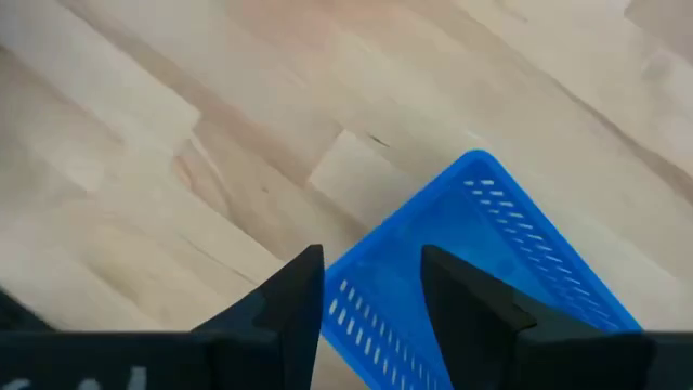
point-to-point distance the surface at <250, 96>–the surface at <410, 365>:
7.3 in
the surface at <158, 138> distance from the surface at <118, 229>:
2.7 in
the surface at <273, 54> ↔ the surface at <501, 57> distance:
5.1 in
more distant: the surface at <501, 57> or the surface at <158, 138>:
the surface at <158, 138>
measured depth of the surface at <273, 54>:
8.2 in
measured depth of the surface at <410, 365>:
8.0 in
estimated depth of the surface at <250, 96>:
8.4 in
